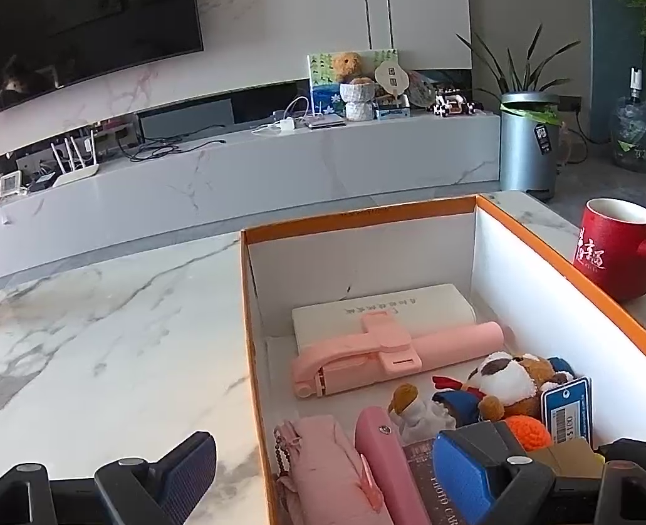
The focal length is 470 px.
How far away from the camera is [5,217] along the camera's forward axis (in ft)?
5.36

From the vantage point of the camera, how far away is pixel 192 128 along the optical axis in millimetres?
1985

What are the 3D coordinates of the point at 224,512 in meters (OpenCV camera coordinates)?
(-0.066, 0.162, 0.270)

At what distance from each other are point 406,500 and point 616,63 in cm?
275.0

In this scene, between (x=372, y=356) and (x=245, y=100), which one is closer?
(x=372, y=356)

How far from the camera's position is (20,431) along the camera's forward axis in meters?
0.35

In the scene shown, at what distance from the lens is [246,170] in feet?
5.90

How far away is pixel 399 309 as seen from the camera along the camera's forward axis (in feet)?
1.34

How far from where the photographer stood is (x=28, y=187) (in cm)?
173.3

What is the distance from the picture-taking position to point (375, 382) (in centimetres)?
36.5

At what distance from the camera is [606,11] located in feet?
6.29

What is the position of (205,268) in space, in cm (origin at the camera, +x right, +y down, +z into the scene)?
(-15.1, 0.6, 59.2)

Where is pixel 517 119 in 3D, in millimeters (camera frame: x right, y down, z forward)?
(763, -589, 1690)

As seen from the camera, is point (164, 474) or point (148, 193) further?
point (148, 193)

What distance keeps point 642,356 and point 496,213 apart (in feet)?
0.62

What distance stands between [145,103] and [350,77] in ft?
2.86

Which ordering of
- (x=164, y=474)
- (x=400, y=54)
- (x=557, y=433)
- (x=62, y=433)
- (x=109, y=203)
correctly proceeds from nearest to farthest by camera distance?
(x=164, y=474) < (x=557, y=433) < (x=62, y=433) < (x=109, y=203) < (x=400, y=54)

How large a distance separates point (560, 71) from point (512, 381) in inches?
94.53

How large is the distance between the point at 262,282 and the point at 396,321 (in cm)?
11.9

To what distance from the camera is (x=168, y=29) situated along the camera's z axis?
5.368 ft

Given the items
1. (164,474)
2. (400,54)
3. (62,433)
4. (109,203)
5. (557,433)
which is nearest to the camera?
(164,474)

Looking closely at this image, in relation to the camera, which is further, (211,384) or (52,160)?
(52,160)

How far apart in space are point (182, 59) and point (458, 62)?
1.23 meters
